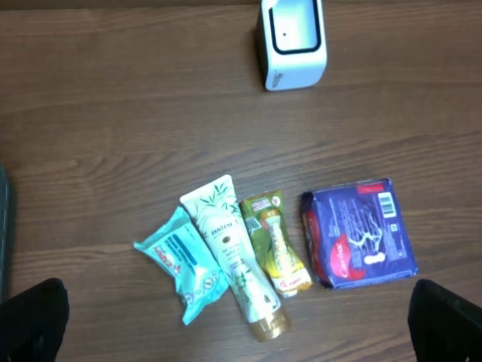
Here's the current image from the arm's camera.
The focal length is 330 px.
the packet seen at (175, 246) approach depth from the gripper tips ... 26.8 cm
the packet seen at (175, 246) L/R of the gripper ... Left
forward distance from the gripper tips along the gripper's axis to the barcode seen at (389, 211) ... 29.6 cm
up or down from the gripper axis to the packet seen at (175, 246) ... Down
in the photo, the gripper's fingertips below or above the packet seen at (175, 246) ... Below
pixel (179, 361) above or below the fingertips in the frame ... Below
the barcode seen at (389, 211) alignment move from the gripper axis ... 20.5 cm right / 15.1 cm down
